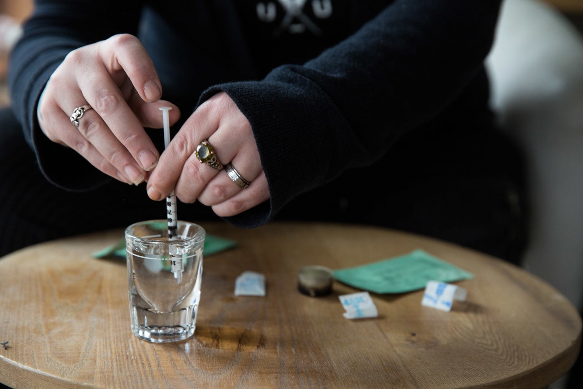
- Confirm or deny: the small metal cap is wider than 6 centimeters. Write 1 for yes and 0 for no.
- 0
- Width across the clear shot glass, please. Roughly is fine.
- Just about 4 centimeters.
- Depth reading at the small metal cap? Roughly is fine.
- That's 58 centimeters.
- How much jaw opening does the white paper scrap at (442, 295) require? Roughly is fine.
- That'd be about 2 centimeters.
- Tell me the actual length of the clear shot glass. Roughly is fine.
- I'd put the clear shot glass at 7 centimeters.
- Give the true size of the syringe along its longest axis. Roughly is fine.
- 11 centimeters or so.
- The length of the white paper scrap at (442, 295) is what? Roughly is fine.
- Roughly 3 centimeters.
